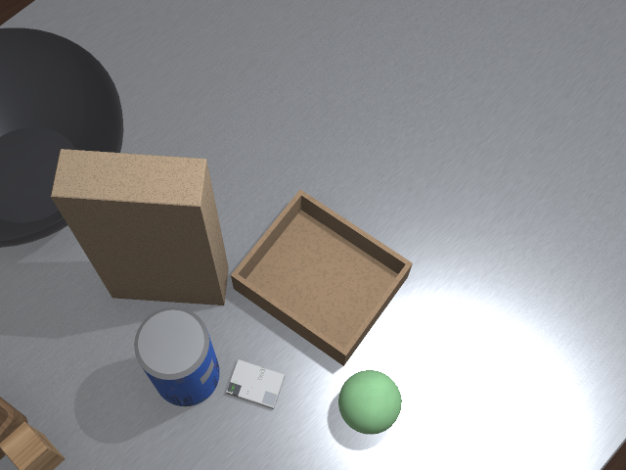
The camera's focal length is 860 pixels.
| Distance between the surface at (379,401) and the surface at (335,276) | 15.8 cm |
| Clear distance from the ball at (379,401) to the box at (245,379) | 6.1 cm |
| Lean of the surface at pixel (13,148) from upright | 90° |
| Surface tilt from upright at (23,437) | 90° |
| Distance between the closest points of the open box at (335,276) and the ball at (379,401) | 1.8 cm |
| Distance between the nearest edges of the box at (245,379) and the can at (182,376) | 1.1 cm |
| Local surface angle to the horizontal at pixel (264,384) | 0° |
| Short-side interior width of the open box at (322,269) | 10.9 cm |
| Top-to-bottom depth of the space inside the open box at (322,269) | 3.6 cm |
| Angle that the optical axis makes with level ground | 67° |
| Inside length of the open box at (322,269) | 13.1 cm |
